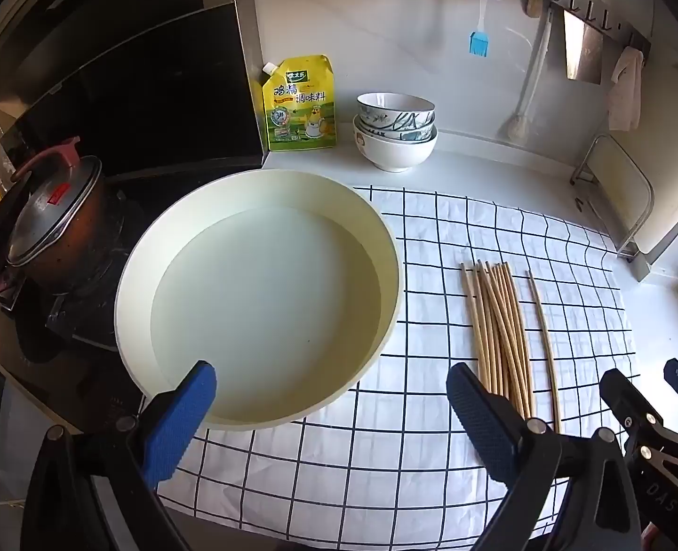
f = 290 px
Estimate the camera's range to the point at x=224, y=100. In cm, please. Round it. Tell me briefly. The camera is 37 cm from the point at x=224, y=100.
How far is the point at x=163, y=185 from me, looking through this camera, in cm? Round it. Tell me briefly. About 45 cm.
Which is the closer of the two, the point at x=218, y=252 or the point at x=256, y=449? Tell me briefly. That's the point at x=256, y=449.
